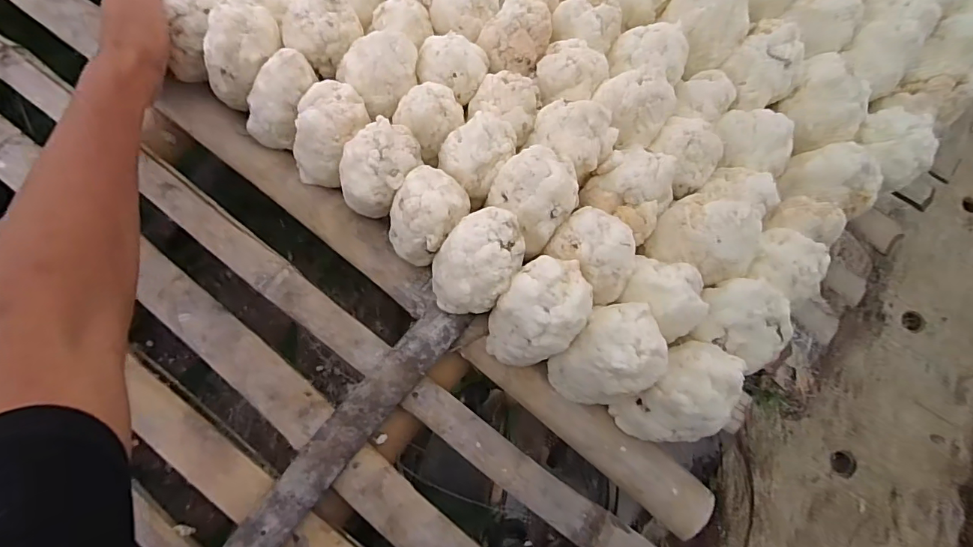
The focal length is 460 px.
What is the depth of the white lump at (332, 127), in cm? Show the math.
Edge pixels: (332, 80), (332, 188)
Actual size ≈ 9.8 cm
Apparent size = 188 - 80 = 108 px
Depth = focal length · actual size / apparent size = 460 · 9.8 / 108 = 41.7 cm
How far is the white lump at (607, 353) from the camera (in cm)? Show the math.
Edge pixels: (547, 361), (668, 361)
Actual size ≈ 9.1 cm
Apparent size = 668 - 547 = 121 px
Depth = focal length · actual size / apparent size = 460 · 9.1 / 121 = 34.6 cm
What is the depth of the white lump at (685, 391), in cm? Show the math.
Edge pixels: (609, 405), (738, 405)
Actual size ≈ 10.0 cm
Apparent size = 738 - 609 = 129 px
Depth = focal length · actual size / apparent size = 460 · 10.0 / 129 = 35.7 cm
